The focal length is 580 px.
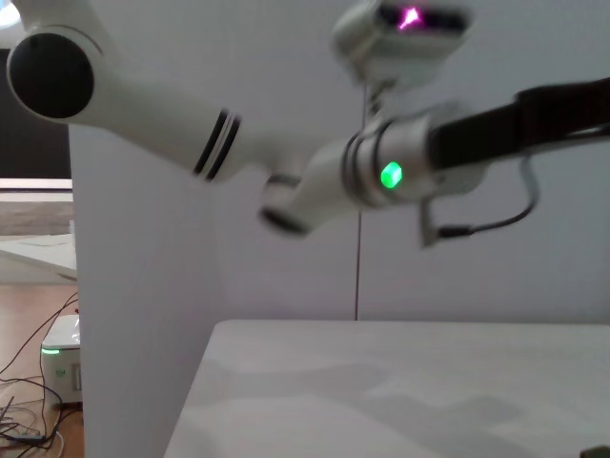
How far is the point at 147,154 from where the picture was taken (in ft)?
2.254

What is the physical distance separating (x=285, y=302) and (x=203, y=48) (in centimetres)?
32.1

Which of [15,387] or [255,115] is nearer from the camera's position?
[255,115]

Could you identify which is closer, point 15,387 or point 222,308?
point 222,308

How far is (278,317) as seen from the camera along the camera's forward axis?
0.736 meters

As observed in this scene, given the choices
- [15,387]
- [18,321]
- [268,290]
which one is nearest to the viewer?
[268,290]

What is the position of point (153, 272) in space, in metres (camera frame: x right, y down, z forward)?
(-0.196, 0.052, 0.719)

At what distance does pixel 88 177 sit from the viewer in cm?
69.2

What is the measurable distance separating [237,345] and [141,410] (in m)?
0.217

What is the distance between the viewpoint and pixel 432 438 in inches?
18.59

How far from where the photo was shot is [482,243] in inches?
28.76

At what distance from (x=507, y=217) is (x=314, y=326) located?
278mm

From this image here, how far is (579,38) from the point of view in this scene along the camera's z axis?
685 millimetres

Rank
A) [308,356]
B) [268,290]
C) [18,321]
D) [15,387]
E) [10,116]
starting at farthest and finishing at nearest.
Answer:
1. [10,116]
2. [18,321]
3. [15,387]
4. [268,290]
5. [308,356]

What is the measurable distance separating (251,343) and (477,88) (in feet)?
1.303

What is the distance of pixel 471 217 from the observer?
72.3cm

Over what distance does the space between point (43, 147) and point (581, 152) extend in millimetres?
3269

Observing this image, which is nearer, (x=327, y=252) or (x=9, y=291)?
(x=327, y=252)

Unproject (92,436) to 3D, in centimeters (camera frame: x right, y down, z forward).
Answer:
(-28.9, 27.3, 77.2)

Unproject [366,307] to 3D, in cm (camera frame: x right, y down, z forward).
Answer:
(7.0, 9.9, 73.7)

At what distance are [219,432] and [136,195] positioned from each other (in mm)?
335

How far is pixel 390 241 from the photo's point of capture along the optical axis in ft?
2.364

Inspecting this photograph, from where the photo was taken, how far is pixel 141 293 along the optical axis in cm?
72.4
